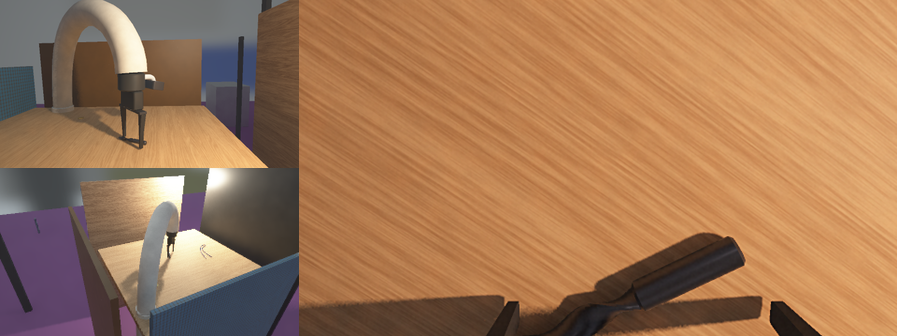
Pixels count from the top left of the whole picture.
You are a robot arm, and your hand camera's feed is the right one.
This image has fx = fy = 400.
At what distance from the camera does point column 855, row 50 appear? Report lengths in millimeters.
Roughly 124mm from the viewpoint.
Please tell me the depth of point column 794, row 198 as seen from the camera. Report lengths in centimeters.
About 13cm from the camera.
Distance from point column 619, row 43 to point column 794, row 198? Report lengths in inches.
Around 3in.
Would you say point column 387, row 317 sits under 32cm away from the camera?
Yep
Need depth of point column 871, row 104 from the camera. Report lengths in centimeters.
Roughly 13cm from the viewpoint.
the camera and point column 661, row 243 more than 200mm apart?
Nope
